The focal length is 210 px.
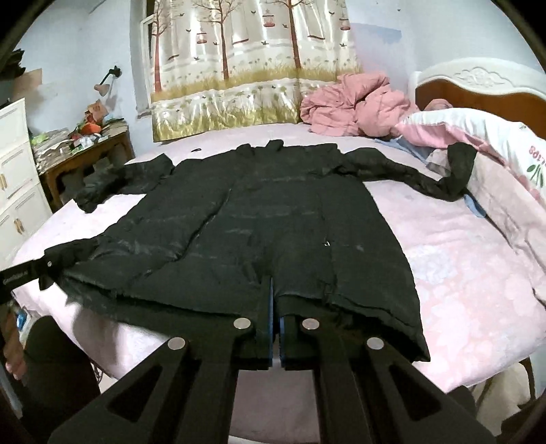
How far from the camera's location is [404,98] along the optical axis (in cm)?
70.7

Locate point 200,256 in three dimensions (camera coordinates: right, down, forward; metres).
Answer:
(-0.089, 0.035, 0.248)

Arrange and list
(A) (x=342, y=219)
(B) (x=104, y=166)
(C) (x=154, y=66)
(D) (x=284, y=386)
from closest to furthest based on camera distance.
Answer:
(D) (x=284, y=386) < (A) (x=342, y=219) < (C) (x=154, y=66) < (B) (x=104, y=166)

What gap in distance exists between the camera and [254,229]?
0.978 ft

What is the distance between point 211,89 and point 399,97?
1232mm

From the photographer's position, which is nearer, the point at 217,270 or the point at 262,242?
the point at 217,270

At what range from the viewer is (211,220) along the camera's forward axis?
1.099 feet

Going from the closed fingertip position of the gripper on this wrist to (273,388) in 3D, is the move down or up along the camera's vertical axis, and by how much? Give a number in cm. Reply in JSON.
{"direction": "down", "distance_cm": 9.9}

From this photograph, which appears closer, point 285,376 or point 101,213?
point 285,376

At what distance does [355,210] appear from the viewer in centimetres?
32.1

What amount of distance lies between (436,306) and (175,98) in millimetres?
1723

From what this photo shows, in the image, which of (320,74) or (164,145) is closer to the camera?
(320,74)

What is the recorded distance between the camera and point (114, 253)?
0.850ft

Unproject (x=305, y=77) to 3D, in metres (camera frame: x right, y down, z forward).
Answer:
(0.222, -1.016, 1.137)

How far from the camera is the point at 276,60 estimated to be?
3.374 feet

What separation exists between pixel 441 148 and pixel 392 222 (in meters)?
0.39

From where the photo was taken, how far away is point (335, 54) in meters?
1.00

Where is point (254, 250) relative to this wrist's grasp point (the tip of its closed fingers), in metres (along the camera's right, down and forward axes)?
(-0.022, -0.009, 0.127)

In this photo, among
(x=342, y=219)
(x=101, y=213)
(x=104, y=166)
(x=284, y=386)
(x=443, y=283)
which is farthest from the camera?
(x=104, y=166)

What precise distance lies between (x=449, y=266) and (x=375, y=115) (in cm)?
81.2

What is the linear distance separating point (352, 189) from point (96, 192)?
79.4 cm

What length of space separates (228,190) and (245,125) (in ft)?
3.84

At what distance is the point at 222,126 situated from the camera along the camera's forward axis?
1.40 meters

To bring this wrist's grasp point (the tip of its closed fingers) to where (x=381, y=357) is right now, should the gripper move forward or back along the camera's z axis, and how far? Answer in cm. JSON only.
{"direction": "back", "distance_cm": 7.2}

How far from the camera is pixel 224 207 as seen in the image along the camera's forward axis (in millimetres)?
365

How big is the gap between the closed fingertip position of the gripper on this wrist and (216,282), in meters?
0.10

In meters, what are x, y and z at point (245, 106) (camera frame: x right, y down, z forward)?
(-0.189, -0.866, 1.301)
